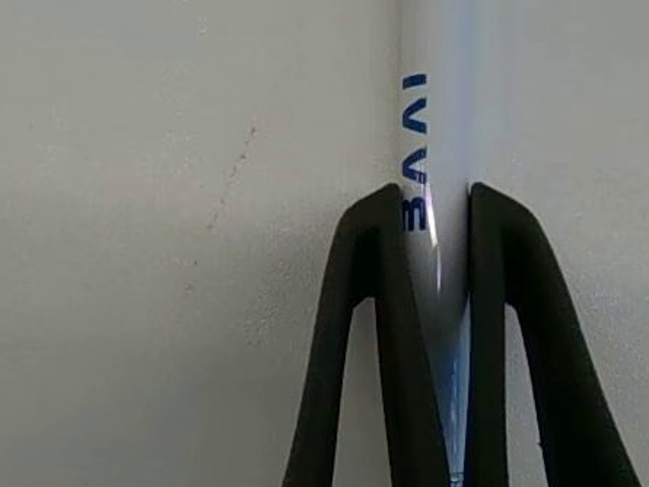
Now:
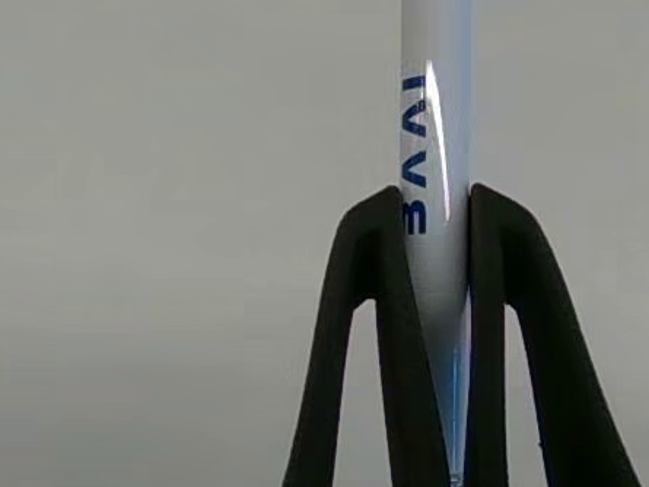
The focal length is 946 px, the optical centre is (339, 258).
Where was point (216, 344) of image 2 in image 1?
[252, 298]
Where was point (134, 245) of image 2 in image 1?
[130, 141]
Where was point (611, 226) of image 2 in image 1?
out of view
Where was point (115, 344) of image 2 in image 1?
[99, 291]
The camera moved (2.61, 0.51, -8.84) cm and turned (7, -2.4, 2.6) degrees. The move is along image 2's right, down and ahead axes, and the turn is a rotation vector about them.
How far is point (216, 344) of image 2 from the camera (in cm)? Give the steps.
Match in image 1: (252, 298)
Lens distortion: small
Corrected for the turn = (252, 298) rotated by (-7, 2.4, -2.6) degrees = (296, 418)
Parallax in x = 296 - 216 = 80 px
Pixels from centre = 296 - 339 = -43 px
Depth = (focal length * move right - pixels from centre * move ahead) / parallax = (946 * 2.61 - (-43) * (-8.84)) / 80 = (2469.06 - 380.12) / 80 = 2088.94 / 80 = 26.1 cm
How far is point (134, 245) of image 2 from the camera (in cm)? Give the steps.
Match in image 1: (130, 141)
Lens distortion: small
Corrected for the turn = (130, 141) rotated by (-7, 2.4, -2.6) degrees = (170, 266)
Parallax in x = 170 - 134 = 36 px
Pixels from centre = 170 - 339 = -169 px
Depth = (focal length * move right - pixels from centre * move ahead) / parallax = (946 * 2.61 - (-169) * (-8.84)) / 36 = (2469.06 - 1493.96) / 36 = 975.1 / 36 = 27.1 cm
